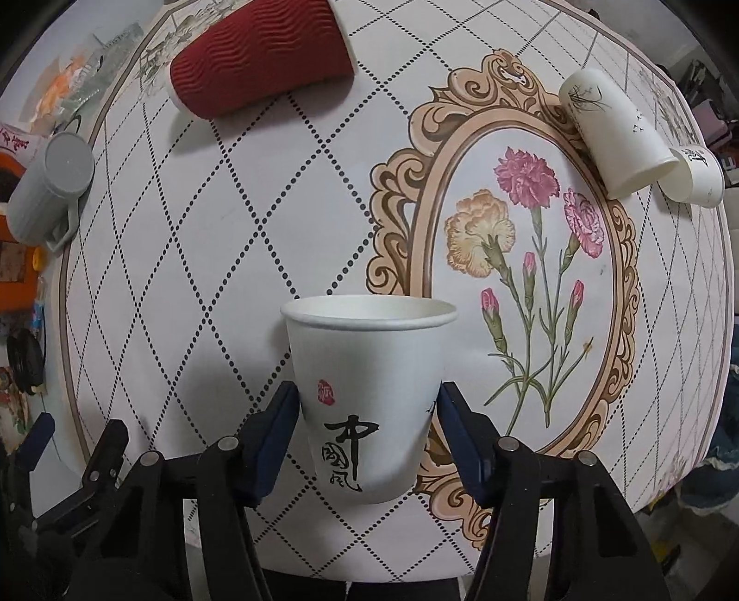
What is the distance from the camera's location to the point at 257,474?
2.43 inches

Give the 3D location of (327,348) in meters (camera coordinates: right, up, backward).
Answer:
(-0.013, -0.015, -0.087)

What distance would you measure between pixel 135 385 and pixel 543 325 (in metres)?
0.292

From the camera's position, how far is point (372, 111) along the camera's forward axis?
0.155 meters

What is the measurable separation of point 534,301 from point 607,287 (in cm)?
7.1

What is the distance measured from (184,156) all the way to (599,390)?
351mm

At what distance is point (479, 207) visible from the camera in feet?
0.503

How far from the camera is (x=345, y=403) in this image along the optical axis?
3.56 inches

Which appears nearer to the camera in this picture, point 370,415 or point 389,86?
point 370,415

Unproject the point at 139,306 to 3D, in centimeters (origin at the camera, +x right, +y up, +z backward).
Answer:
(-16.7, -0.2, -15.8)

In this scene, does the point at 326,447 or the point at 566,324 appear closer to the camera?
the point at 326,447

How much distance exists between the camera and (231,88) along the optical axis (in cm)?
11.8

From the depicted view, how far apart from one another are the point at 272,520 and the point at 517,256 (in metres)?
0.247

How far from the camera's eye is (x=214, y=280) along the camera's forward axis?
0.157 metres

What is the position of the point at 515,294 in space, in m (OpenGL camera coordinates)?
(0.086, 0.005, -0.154)

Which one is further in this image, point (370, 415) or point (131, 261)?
point (131, 261)

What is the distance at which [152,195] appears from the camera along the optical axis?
0.519ft

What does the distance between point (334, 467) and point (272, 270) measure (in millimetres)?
109

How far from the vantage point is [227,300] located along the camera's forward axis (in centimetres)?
15.7

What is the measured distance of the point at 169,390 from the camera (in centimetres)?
15.7

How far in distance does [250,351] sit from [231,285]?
4.1cm
